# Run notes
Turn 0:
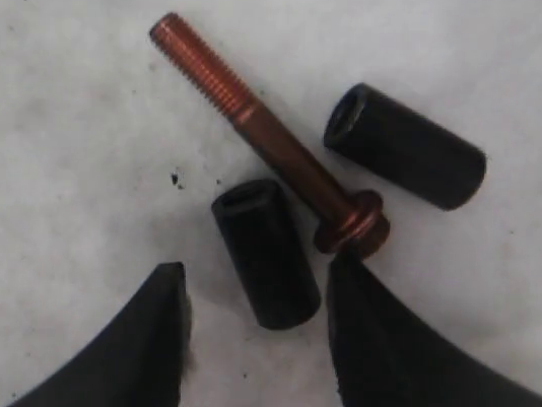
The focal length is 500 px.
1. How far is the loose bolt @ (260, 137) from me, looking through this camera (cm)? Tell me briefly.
About 10.6 centimeters from the camera.
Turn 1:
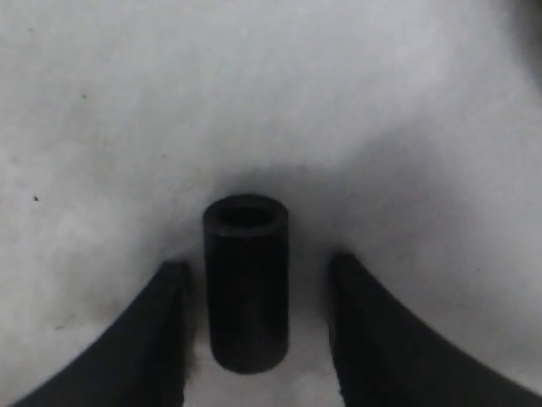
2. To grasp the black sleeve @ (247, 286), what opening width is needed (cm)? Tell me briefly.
I'd say 1.7 centimeters.
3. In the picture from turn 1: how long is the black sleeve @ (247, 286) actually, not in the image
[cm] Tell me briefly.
About 3.8 centimeters, I think.
